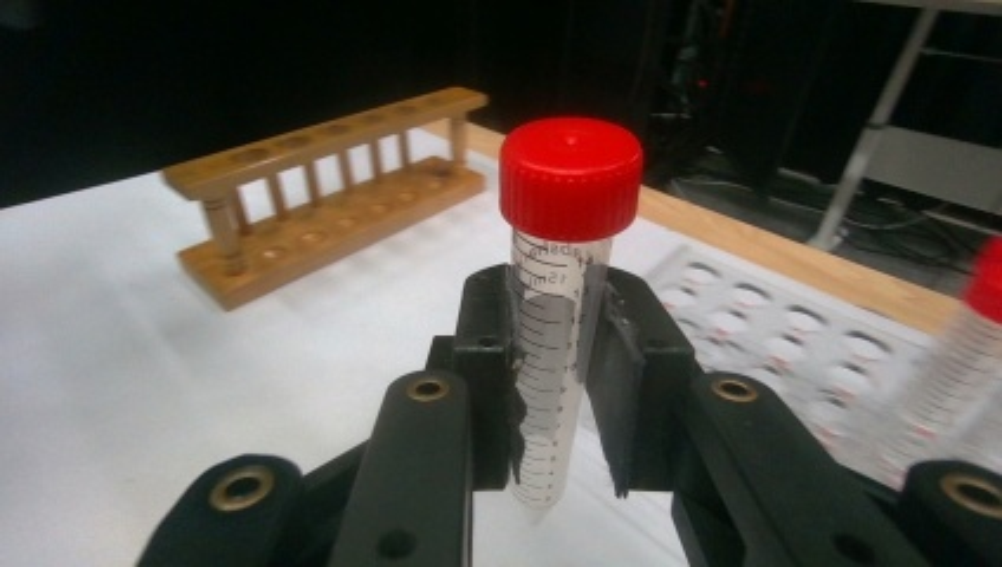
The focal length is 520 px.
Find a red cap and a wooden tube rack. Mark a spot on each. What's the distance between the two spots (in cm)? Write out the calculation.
Red cap: at (573, 159), depth ≈ 5.9 cm
Wooden tube rack: at (256, 253), depth ≈ 34.7 cm
Gap in the image plane ≈ 17.4 cm
Depth gap = 34.7 − 5.9 = 28.8 cm
Total distance = √(gap in the image plane² + depth gap²) = √(17.4² + 28.8²) = 33.6 cm
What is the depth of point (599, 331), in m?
0.086
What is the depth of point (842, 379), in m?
0.197
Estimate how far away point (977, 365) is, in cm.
15.9
